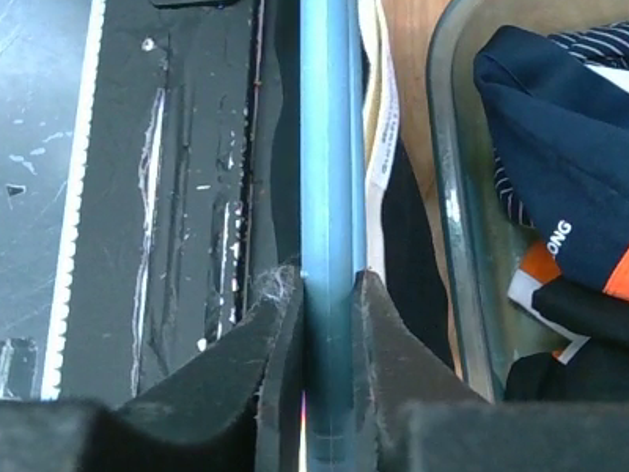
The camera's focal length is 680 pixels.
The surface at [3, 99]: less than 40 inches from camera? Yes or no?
yes
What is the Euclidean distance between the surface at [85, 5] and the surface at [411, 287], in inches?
about 13.2 inches
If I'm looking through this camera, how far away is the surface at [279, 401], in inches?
about 3.7 inches
